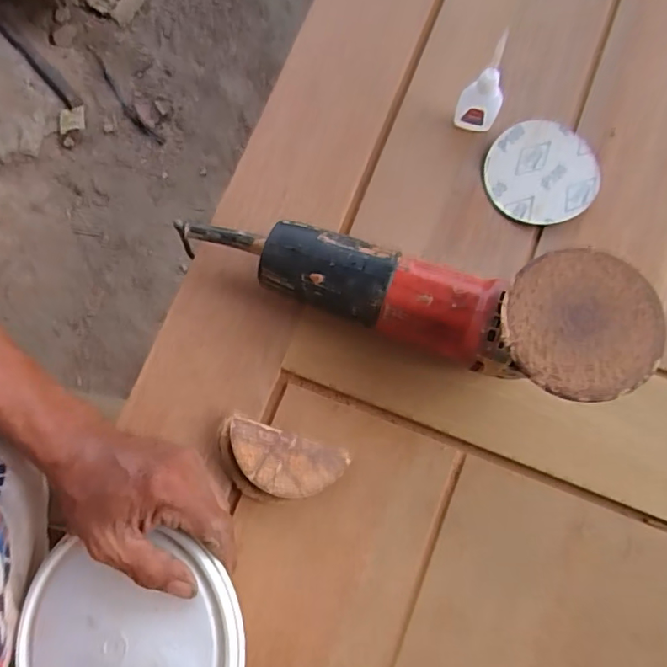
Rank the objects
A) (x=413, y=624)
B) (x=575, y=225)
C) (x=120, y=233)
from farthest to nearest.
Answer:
(x=120, y=233), (x=575, y=225), (x=413, y=624)

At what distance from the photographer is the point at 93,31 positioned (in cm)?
143.2

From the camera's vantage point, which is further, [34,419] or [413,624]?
[413,624]

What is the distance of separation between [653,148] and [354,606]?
0.462 metres

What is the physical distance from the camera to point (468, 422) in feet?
1.417

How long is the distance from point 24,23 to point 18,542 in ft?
5.004

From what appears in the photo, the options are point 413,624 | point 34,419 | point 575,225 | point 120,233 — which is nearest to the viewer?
point 34,419

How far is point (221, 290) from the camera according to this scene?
459 mm

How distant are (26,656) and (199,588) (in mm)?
147

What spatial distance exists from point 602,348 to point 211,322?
0.965 feet

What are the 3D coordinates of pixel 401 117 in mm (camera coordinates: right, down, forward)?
(62, -197, 493)

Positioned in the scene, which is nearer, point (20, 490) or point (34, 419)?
point (34, 419)

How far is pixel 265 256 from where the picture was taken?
16.10 inches

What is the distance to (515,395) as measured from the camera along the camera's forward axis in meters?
0.430

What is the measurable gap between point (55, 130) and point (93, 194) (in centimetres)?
18.6

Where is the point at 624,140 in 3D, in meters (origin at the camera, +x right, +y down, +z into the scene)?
(0.256, -0.170, 0.474)

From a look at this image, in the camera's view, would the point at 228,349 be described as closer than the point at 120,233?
Yes

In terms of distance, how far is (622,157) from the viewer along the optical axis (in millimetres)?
472

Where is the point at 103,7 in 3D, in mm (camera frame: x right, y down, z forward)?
(-613, -869, 1435)

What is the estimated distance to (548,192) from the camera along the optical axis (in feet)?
1.548

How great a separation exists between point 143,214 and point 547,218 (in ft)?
3.769

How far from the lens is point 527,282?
1.110 feet

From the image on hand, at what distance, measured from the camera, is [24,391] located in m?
0.363
